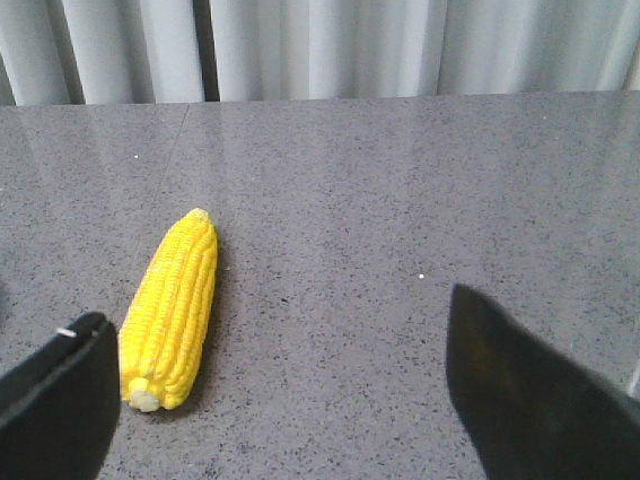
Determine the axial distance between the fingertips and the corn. 0.173 metres.
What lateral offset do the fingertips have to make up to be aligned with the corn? 0.069 metres to the left.
